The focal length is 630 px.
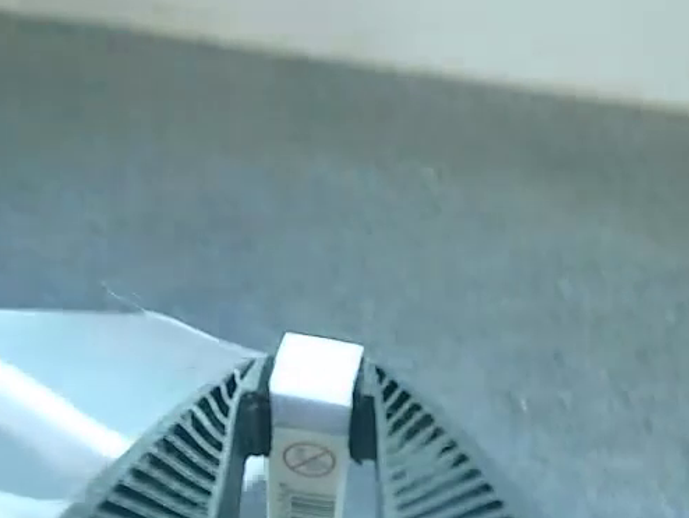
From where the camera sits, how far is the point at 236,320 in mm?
383

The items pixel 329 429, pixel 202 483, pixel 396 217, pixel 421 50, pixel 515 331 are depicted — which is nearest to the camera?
pixel 202 483

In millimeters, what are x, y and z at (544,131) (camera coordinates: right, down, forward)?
(143, -91, 449)

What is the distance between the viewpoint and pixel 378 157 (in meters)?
0.452

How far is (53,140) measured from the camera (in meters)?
0.499

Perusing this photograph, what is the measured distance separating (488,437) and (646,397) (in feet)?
0.282

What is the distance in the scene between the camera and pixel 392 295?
0.382 metres

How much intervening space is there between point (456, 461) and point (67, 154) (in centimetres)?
46.8

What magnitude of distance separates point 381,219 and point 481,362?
0.119 meters

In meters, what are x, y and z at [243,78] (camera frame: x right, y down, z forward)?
(-0.083, -0.148, 0.518)

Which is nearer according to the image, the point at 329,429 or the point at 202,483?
the point at 202,483

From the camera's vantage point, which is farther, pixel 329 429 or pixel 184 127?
pixel 184 127

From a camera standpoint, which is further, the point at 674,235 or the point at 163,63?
the point at 163,63

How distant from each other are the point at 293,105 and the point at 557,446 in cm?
31.4

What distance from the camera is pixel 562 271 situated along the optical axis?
0.380 meters

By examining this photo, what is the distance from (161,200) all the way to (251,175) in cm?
6.7

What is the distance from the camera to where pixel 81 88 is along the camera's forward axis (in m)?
0.535

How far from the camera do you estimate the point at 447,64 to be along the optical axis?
48.9 cm

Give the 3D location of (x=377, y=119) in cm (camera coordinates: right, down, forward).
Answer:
(2.5, -10.5, 47.4)

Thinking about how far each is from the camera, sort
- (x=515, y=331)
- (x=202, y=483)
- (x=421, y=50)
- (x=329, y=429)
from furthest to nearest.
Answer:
(x=421, y=50) → (x=515, y=331) → (x=329, y=429) → (x=202, y=483)

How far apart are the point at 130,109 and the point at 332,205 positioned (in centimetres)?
20.3

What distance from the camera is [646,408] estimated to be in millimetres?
326

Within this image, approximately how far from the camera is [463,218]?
0.411m
